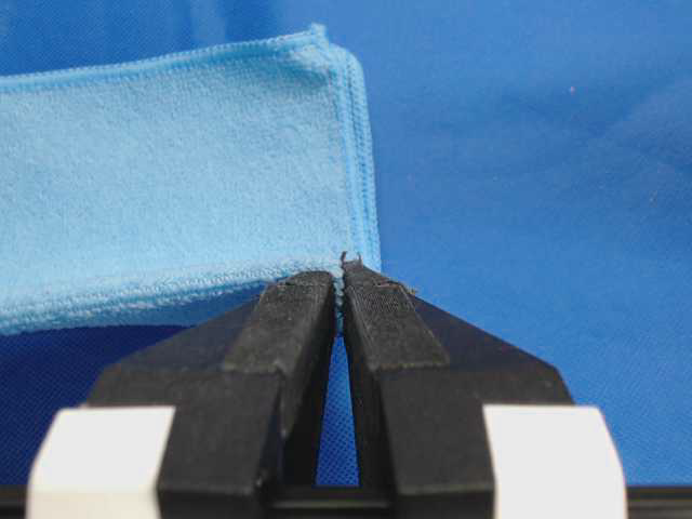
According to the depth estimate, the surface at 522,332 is 21.0 cm from the camera.
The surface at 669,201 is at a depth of 22.4 cm.
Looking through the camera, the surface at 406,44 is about 24.1 cm away.
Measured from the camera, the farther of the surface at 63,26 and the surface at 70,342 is the surface at 63,26.
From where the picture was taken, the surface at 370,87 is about 23.3 cm away.
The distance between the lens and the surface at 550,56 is 23.9 cm.
